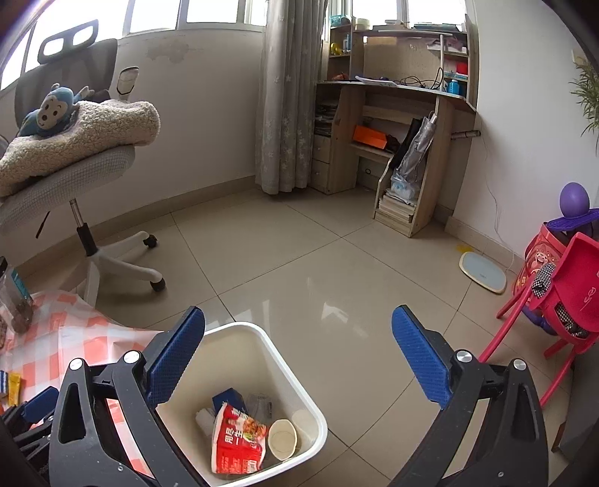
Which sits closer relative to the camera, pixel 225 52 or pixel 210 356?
pixel 210 356

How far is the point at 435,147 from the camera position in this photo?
81.6 centimetres

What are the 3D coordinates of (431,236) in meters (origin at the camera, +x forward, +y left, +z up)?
(1.081, -0.700, 0.044)

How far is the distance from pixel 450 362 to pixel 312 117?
4.518 feet

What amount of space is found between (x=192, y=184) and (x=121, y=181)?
1.456 ft

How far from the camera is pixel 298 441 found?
1.023ft

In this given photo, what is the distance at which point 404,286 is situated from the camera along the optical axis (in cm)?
78.3

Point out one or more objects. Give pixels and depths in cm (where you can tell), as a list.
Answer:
- blue box [228, 398]: 37.9 cm
- wrapper [237, 441]
- red child chair [562, 299]
- scale [483, 275]: 80.0 cm
- bin [299, 386]: 25.0 cm
- shelf desk [441, 147]: 87.5 cm

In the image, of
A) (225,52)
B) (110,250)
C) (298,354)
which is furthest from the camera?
(225,52)

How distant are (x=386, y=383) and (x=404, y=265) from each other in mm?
525

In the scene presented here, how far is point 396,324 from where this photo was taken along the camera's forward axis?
10.0 centimetres

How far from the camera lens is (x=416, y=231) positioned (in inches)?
43.45

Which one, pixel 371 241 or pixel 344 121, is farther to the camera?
pixel 344 121

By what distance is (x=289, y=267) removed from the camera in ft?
2.819

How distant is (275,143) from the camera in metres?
1.147

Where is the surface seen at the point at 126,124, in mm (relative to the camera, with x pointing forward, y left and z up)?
(381, 416, 289)

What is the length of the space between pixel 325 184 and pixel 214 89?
89.8 centimetres

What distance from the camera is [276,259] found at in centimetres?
89.4
